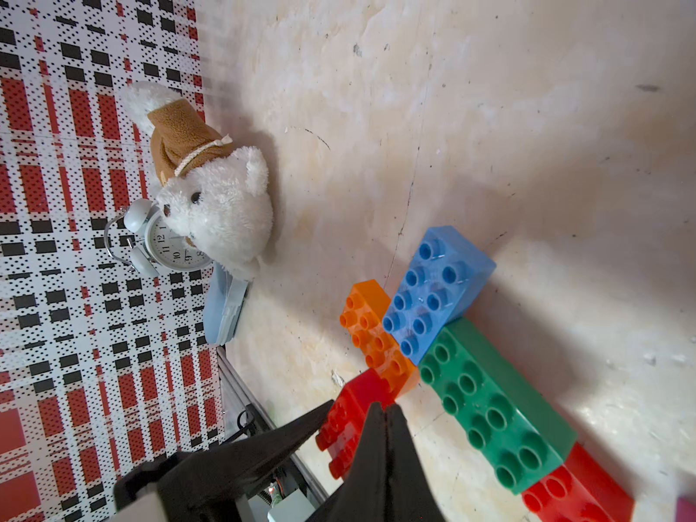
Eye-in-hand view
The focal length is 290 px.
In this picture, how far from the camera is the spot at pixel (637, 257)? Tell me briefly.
0.104 metres, roughly.
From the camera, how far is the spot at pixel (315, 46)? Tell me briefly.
0.258 metres from the camera.
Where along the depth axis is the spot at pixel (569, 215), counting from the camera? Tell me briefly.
0.120 metres, roughly.
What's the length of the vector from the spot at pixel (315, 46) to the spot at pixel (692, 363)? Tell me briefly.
~0.307 metres
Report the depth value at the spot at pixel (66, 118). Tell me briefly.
Depth: 0.524 metres.
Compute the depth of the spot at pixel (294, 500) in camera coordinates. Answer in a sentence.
It's about 0.381 metres away.
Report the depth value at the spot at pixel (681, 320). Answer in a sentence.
It's about 0.096 metres away.
